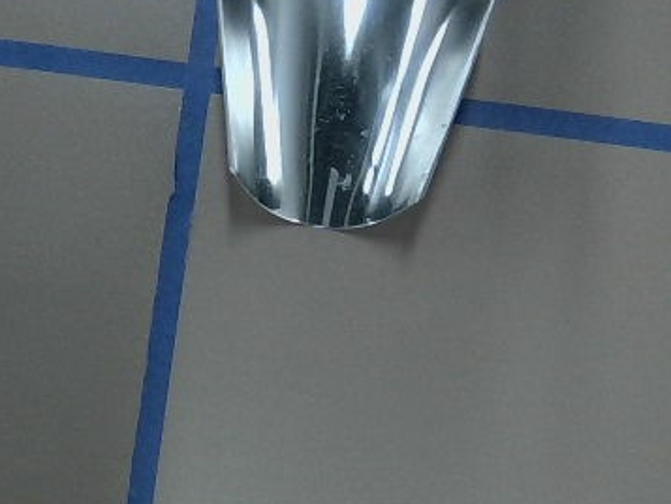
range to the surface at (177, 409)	321mm
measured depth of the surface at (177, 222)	325mm
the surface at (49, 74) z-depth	325mm
